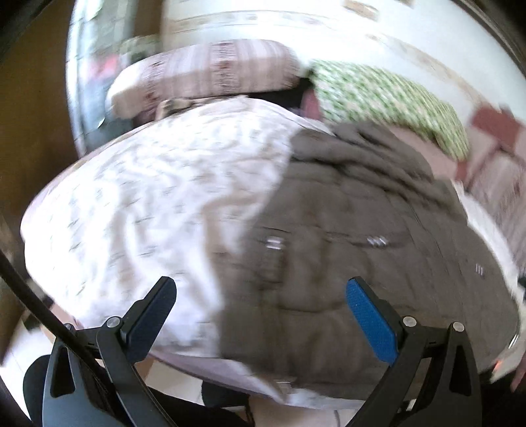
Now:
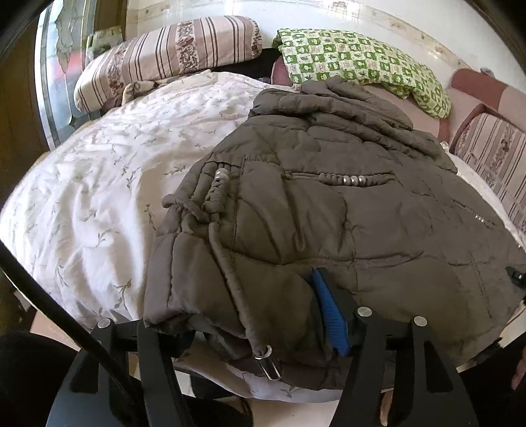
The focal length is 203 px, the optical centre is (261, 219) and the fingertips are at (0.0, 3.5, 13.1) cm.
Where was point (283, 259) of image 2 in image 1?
[321, 309]
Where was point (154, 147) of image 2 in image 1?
[205, 186]
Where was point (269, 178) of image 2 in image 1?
[312, 244]
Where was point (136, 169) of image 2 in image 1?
[194, 212]
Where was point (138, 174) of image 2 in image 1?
[198, 220]
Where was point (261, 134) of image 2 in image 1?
[304, 193]
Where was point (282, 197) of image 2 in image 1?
[322, 261]
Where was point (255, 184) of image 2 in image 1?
[301, 251]
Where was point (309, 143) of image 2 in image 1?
[342, 202]
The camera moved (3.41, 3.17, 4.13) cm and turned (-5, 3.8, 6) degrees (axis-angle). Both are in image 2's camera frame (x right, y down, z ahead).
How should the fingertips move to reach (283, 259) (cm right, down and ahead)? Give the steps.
Match in image 1: (321, 309)
Lens distortion: too large to triangulate
Estimated depth ≈ 11.3 cm
Right of the camera = (x − centre x) × depth / focal length = (283 − 261) × 11.3 / 203 = 1.2 cm
Down from the camera = (y − centre y) × depth / focal length = (259 − 219) × 11.3 / 203 = 2.2 cm
Offset = (right, down, depth) − fingertips = (1.2, 2.2, 11.3) − (0.0, 3.5, 13.1) = (1.2, -1.3, -1.8) cm
Between the fingers? maybe
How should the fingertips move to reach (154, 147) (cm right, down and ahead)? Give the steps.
Match in image 1: (205, 186)
Lens distortion: too large to triangulate
Estimated depth ≈ 21.9 cm
Right of the camera ≈ -13.7 cm
Down from the camera ≈ -9.2 cm
Offset = (right, down, depth) − fingertips = (-13.7, -9.2, 21.9) − (0.0, 3.5, 13.1) = (-13.7, -12.7, 8.8) cm
Between the fingers? no
